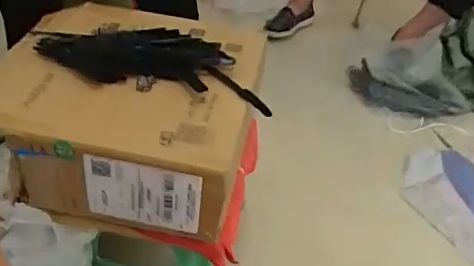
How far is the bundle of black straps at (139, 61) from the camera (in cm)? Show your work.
Endpoints: (34, 49), (254, 93)
Actual size ≈ 33.2 cm
Apparent size = √((254 - 34)² + (93 - 49)²) = 224 px
Focal length ≈ 510 px
Depth = focal length · actual size / apparent size = 510 · 33.2 / 224 = 75.6 cm
